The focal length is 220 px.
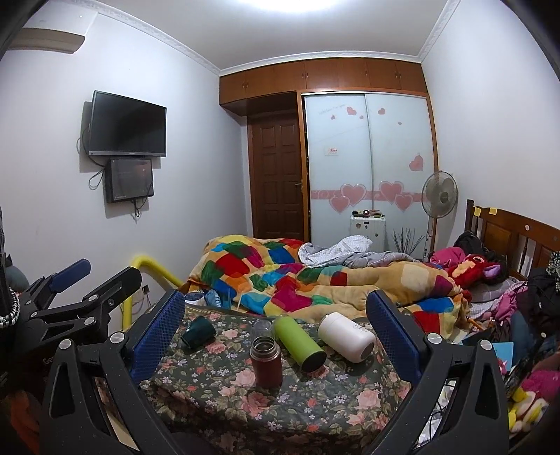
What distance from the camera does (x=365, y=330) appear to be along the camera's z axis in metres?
0.43

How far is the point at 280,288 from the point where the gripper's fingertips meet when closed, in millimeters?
841

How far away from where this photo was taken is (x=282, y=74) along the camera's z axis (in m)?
2.13

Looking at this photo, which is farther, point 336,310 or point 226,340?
point 336,310

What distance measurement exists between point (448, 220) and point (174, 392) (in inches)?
97.52

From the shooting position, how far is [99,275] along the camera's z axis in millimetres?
1071

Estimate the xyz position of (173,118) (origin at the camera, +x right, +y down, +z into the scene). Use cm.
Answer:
(-93.5, -106.2, 168.9)

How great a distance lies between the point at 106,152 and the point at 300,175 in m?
2.48

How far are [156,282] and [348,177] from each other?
7.154ft

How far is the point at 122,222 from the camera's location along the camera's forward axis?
127.9 cm

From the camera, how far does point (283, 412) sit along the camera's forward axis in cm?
32.0

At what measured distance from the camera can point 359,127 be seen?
2.07 meters

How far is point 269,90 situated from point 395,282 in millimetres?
2471

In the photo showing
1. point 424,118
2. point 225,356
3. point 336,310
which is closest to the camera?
point 225,356

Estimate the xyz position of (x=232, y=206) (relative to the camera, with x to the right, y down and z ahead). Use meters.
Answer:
(-0.564, -0.343, 2.958)

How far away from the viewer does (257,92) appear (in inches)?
89.60

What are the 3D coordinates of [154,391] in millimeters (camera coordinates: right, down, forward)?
(-301, 410, 376)

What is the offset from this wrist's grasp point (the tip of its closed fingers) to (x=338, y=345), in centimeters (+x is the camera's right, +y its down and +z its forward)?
(15.3, 23.0, 31.2)

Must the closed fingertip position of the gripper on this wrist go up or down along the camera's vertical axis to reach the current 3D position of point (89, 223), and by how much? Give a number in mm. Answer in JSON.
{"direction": "up", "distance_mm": 84}

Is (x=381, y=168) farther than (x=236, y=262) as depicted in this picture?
Yes

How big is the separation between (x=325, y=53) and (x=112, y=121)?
236.5 centimetres

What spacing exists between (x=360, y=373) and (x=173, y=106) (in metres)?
2.28

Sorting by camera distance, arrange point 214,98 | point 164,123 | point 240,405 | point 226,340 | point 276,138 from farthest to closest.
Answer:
1. point 276,138
2. point 214,98
3. point 164,123
4. point 226,340
5. point 240,405

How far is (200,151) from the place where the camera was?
2170 millimetres

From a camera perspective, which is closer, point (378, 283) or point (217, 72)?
point (378, 283)

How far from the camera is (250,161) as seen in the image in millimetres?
3180

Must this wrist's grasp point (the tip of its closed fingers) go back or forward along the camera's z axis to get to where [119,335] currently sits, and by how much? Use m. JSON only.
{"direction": "back", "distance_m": 0.044}
